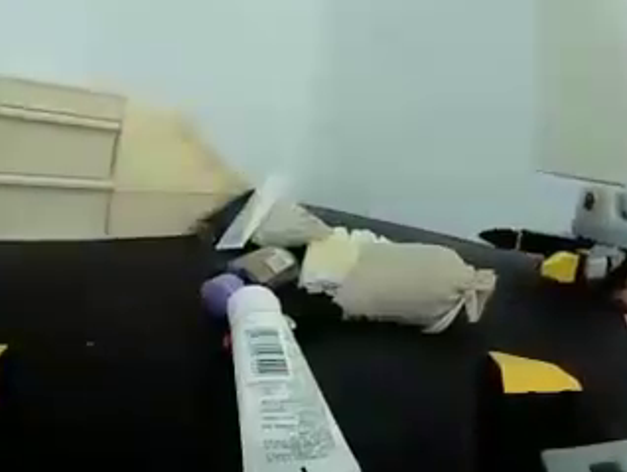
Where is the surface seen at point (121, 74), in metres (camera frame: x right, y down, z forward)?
(-0.296, -0.246, 0.563)

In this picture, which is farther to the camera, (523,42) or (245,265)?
(523,42)

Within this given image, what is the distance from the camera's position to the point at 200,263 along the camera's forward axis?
0.380 m

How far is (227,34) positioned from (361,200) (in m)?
0.440

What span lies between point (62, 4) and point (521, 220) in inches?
33.11

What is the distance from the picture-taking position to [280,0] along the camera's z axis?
78.7 centimetres

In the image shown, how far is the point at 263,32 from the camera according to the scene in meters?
0.773

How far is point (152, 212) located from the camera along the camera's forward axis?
0.428 meters

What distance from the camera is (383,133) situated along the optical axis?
852 mm

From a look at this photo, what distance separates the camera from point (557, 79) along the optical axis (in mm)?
631

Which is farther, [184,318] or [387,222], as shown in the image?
[387,222]

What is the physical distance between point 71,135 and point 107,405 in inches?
11.00

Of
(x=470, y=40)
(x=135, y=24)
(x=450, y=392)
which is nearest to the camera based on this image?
(x=450, y=392)

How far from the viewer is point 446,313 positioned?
294mm

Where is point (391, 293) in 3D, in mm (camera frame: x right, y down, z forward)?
(57, 42, 300)

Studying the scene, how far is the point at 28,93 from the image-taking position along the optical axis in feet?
0.932

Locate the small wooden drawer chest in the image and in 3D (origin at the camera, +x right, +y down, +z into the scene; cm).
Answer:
(52,158), at (-23.6, -6.4, 32.1)

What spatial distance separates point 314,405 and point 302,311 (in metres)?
0.142

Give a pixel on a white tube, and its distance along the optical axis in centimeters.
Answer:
(280,393), 16.7 centimeters
